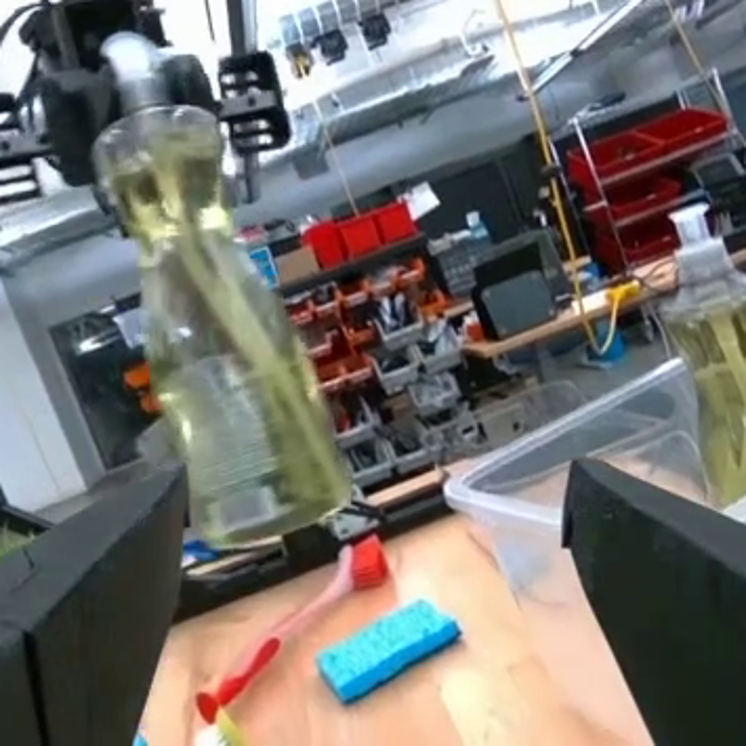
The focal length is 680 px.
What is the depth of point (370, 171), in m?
5.327
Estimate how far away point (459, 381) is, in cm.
250.4
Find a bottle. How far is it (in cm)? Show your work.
Position in the image: (232, 370)
Endpoints: (145, 343), (278, 298)
Size in the image = sqrt((278 - 145)^2 + (343 - 298)^2) = 140 px
Real size ≈ 6.5 cm
Depth = focal length * real size / size in the image = 680 * 6.5 / 140 = 31.6 cm
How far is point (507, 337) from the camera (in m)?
2.445
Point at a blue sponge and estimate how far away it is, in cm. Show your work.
Position in the image: (415, 631)
Endpoints: (326, 682), (445, 615)
Size in the image = sqrt((445 - 326)^2 + (682 - 615)^2) = 137 px
Real size ≈ 10.4 cm
Depth = focal length * real size / size in the image = 680 * 10.4 / 137 = 51.6 cm
